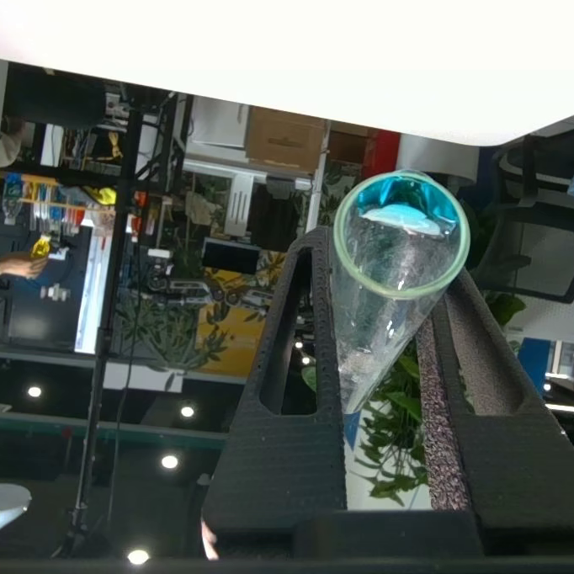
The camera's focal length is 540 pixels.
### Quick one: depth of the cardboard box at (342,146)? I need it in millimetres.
3348

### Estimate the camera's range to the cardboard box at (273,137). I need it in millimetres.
2462

